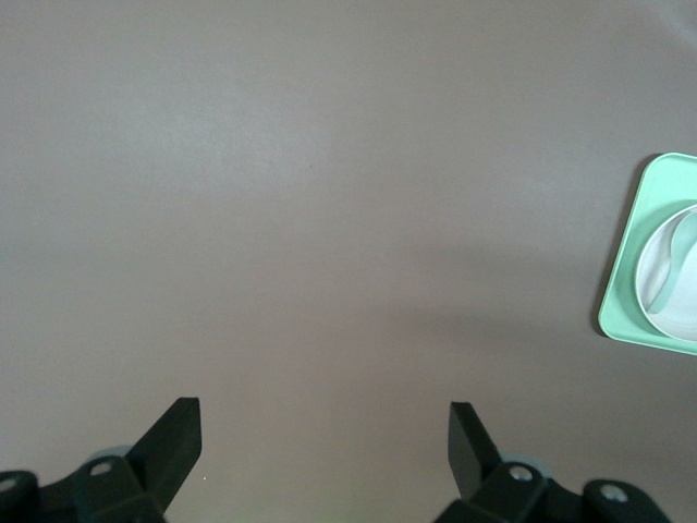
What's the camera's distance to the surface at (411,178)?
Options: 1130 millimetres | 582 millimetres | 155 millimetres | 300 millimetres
582 millimetres

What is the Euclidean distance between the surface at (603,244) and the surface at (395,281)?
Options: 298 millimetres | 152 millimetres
298 millimetres

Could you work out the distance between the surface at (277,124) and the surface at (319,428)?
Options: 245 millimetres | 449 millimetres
449 millimetres

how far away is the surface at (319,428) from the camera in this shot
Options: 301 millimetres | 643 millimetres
643 millimetres

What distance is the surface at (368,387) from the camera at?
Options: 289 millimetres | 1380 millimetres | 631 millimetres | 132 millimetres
631 millimetres

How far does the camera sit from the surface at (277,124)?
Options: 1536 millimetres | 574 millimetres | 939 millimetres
574 millimetres

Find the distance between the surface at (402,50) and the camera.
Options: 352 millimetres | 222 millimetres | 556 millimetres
556 millimetres

